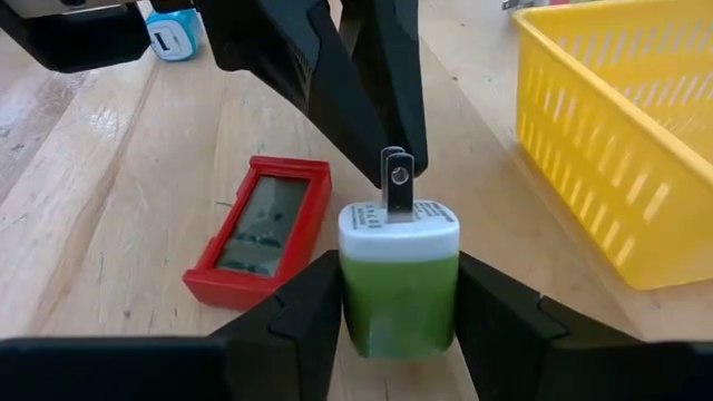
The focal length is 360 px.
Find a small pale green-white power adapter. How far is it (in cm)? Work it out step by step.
Pixel: (399, 233)
Opposite edges: (398, 148), (398, 358)
Span in the image = 358 - 148 = 210 px
Actual span ~ 5.2 cm
Distance = focal length * actual span / span in the image = 360 * 5.2 / 210 = 8.9 cm
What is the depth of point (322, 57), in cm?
9.6
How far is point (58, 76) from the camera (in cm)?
24.8
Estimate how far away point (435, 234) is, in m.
0.083
